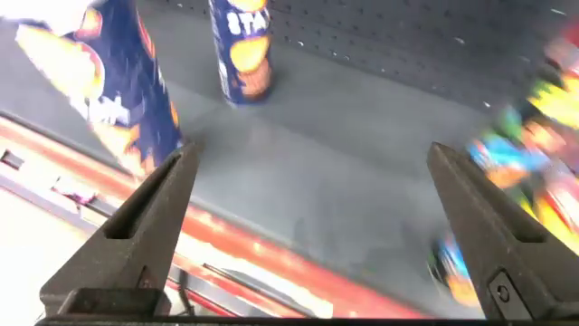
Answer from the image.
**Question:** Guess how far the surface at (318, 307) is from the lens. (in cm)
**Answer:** 27.3 centimetres

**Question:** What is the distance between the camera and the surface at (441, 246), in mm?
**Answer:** 263 millimetres

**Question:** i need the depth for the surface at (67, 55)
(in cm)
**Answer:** 16.9 centimetres

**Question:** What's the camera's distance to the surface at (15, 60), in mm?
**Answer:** 424 millimetres

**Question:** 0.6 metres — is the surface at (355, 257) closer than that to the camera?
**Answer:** yes

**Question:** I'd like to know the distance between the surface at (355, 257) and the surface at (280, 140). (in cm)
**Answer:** 15.8 centimetres

